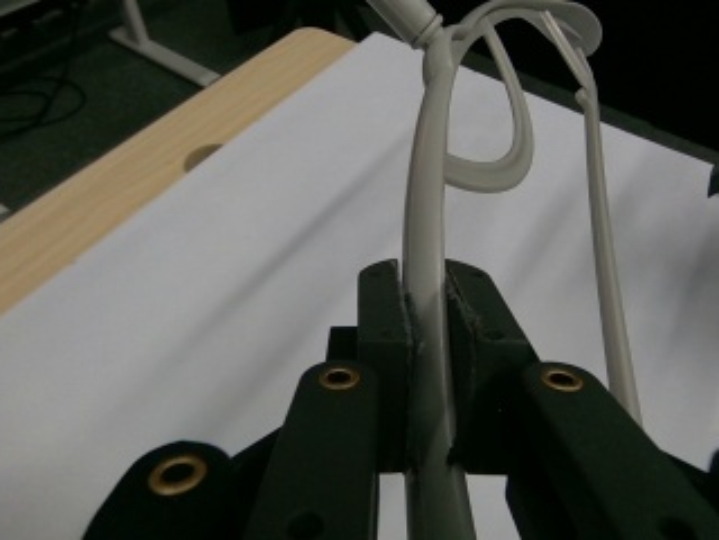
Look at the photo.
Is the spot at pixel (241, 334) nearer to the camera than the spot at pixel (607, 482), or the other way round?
The spot at pixel (607, 482).
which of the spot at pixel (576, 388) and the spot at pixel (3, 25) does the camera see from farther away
The spot at pixel (3, 25).
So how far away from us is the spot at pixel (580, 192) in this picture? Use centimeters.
41.3 cm.
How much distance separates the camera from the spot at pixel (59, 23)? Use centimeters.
175.0 cm.
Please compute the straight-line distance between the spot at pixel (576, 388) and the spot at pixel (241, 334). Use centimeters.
28.8 cm.
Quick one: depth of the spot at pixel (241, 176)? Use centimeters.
41.9 cm.
